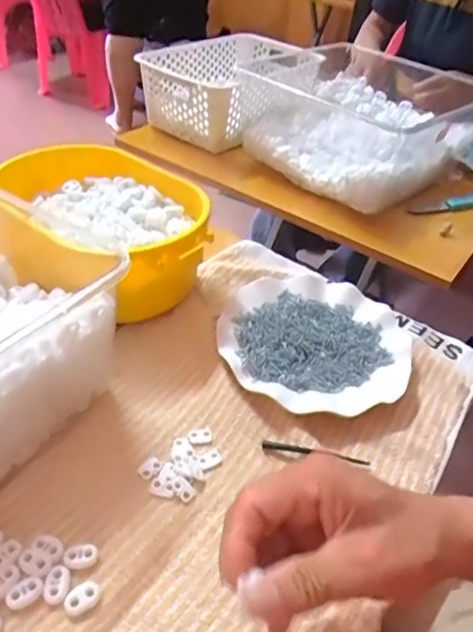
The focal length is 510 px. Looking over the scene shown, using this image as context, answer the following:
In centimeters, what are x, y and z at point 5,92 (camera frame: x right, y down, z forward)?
(-103.1, -99.3, 225.7)

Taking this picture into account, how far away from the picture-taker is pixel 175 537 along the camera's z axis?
1.181ft

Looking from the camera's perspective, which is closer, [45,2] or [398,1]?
[398,1]

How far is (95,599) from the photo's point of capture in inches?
12.65

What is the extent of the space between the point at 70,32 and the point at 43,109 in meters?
0.351

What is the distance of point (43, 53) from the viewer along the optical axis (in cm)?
245.1

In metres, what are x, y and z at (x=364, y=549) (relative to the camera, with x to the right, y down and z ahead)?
(0.061, 0.112, 0.243)

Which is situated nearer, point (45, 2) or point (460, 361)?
point (460, 361)

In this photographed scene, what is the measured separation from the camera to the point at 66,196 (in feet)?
1.846

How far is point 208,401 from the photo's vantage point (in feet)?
1.493

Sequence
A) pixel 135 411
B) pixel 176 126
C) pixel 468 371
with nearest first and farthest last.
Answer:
pixel 135 411, pixel 468 371, pixel 176 126

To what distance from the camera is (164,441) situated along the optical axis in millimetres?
417

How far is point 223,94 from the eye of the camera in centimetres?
77.3

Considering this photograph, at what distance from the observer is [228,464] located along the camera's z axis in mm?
404

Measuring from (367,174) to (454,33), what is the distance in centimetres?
78.3

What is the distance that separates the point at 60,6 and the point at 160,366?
2.226 meters

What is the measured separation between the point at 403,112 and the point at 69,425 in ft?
2.445

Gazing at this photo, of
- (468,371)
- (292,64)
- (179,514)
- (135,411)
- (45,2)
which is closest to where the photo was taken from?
(179,514)

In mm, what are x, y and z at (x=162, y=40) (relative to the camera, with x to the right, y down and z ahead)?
(-308, -1142, 2104)

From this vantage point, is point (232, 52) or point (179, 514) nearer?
point (179, 514)

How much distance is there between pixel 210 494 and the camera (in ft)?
1.266

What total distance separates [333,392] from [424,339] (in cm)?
14.3

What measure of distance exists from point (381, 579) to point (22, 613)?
221mm
